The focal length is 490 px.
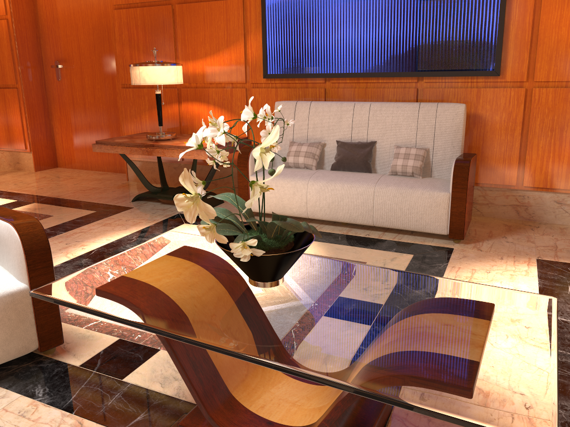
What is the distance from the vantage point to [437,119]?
12.2ft

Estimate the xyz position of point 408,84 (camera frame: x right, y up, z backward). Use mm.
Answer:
(1020, 899, -4063)

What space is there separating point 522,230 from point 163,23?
3.78 metres

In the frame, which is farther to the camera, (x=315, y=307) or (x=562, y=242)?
(x=562, y=242)

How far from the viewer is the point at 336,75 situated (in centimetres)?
422

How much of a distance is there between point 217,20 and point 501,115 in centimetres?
266

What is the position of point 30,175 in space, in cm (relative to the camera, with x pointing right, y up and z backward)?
(-312, 23, -606)

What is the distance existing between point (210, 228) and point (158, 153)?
121 inches

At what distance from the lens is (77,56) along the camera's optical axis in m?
5.97

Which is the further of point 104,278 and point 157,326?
point 104,278

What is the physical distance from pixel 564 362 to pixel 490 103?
230 centimetres

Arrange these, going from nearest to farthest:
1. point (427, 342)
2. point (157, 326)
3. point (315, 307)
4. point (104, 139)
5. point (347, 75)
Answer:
point (427, 342) → point (157, 326) → point (315, 307) → point (347, 75) → point (104, 139)

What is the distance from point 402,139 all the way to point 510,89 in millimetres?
877

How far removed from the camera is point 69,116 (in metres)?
6.25

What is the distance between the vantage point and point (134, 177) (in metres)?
5.59

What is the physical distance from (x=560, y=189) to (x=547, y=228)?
32cm

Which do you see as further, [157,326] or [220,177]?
[220,177]

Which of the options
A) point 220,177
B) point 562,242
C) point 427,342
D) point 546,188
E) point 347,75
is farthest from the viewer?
point 220,177

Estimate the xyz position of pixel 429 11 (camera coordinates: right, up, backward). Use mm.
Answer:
(1113, 1403, -3802)

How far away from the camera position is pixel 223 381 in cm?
166

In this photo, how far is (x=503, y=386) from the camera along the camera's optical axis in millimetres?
1116

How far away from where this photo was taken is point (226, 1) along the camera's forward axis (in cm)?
456

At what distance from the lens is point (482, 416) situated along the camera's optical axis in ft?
3.35
